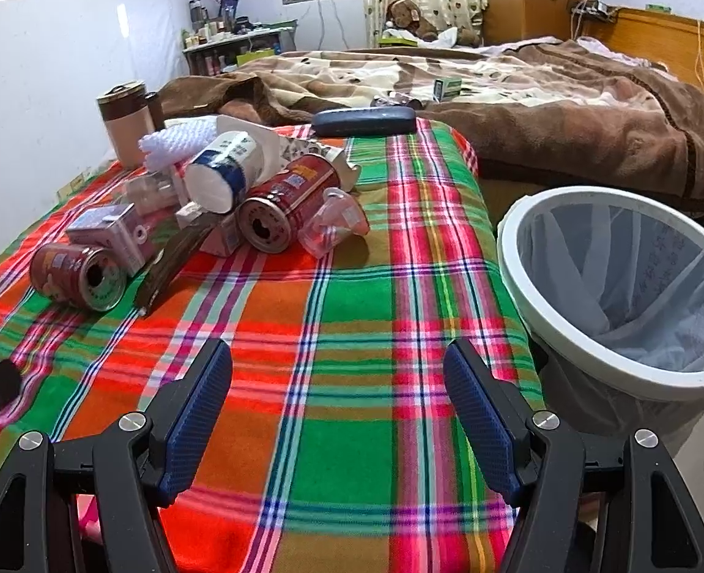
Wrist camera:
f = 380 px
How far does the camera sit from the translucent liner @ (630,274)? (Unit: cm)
32.0 centimetres
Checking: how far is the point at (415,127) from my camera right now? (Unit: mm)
471 millimetres
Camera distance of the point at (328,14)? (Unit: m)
2.201 metres
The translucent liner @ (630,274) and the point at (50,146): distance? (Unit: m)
1.748 metres
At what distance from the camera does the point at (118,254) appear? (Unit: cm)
25.0 centimetres
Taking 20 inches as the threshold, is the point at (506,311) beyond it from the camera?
no
